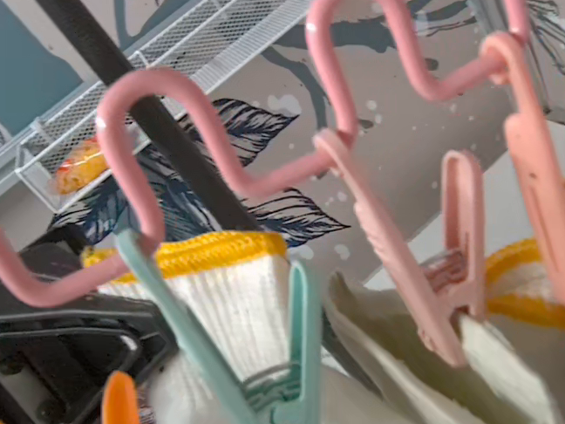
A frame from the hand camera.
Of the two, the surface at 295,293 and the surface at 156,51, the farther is the surface at 156,51.
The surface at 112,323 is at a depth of 205 mm.
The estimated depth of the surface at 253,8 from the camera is 638 mm.
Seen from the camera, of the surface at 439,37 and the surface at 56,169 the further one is the surface at 439,37.
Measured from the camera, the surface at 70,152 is 596 mm away.
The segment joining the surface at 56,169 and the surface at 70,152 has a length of 22 mm.
